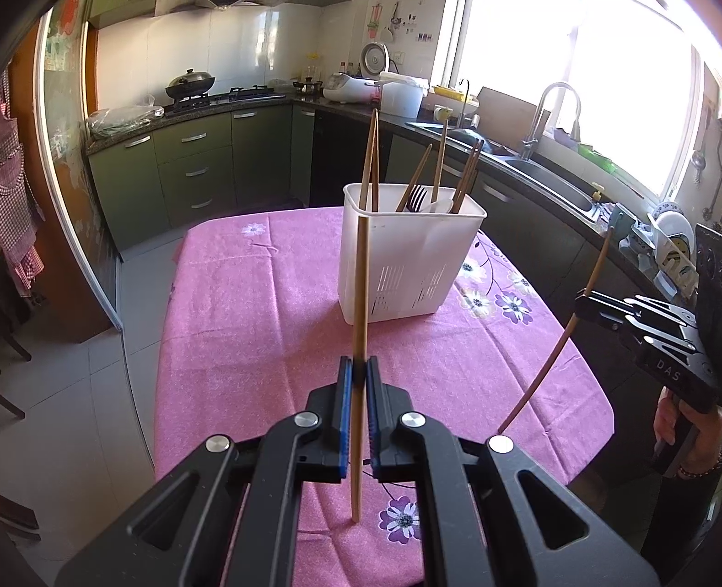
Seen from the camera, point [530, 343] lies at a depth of 14.1 inches.
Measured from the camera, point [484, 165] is 29.8 inches away.
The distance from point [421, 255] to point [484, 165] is 26.9 inches.
